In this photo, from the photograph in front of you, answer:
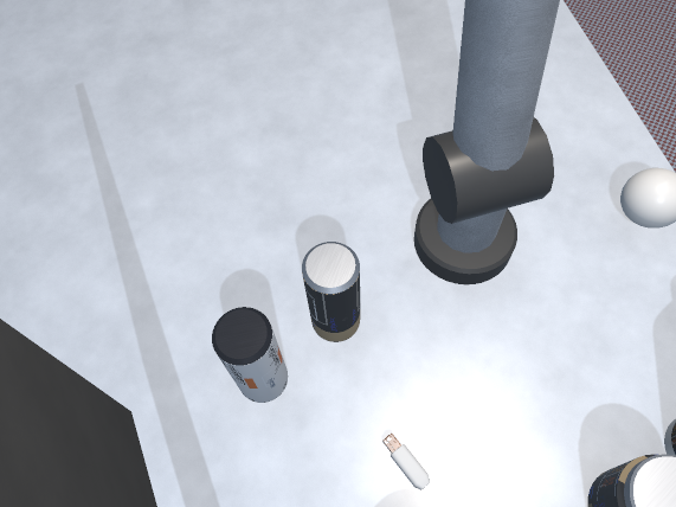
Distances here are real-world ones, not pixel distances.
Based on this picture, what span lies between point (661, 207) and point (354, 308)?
347 mm

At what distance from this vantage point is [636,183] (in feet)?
2.17

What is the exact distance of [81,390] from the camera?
0.39m

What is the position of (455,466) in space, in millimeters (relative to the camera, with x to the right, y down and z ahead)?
(112, 204, 579)

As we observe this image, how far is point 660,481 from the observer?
479 millimetres

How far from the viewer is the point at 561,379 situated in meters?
0.62

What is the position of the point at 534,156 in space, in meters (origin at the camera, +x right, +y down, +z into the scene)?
(0.172, -0.085, 0.528)

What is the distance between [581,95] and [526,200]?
316mm

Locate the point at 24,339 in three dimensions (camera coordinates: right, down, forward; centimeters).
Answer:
(-18.0, 4.9, 33.2)

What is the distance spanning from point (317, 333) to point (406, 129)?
0.30 m

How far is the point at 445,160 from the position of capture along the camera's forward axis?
52.6cm

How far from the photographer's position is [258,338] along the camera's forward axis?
0.50 metres

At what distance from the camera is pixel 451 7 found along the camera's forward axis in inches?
34.65

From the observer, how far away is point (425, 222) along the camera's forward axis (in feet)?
2.19

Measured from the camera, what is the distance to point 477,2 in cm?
41.4
